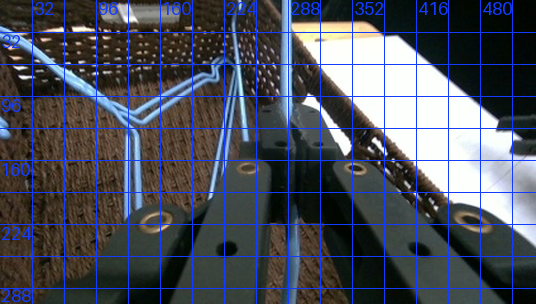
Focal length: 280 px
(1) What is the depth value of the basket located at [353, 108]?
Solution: 25.2 cm.
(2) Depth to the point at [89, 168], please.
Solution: 25.0 cm.
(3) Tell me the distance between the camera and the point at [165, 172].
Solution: 27.2 cm.
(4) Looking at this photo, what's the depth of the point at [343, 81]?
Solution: 49.4 cm.
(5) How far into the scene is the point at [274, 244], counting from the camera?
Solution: 26.1 cm.
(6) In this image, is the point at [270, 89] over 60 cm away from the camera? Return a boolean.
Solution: False
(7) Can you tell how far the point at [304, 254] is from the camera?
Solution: 26.5 cm.
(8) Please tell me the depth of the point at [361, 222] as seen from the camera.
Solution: 6.2 cm.
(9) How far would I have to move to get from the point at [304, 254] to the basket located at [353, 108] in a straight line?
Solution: 14.6 cm.
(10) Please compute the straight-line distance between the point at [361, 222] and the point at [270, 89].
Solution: 29.4 cm.
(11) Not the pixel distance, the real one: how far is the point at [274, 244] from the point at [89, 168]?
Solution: 18.7 cm.
